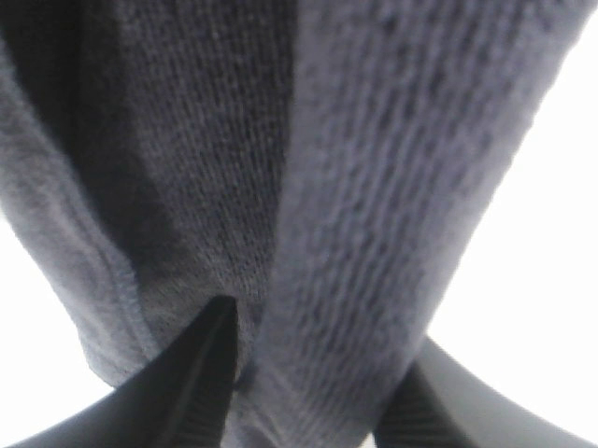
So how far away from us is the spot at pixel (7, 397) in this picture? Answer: 28.2cm
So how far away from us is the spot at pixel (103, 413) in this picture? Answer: 6.8cm
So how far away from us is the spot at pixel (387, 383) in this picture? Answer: 8.8cm
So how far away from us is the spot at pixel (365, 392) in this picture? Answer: 9.0cm
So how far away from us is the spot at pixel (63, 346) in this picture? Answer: 30.3cm
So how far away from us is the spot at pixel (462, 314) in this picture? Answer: 37.7cm
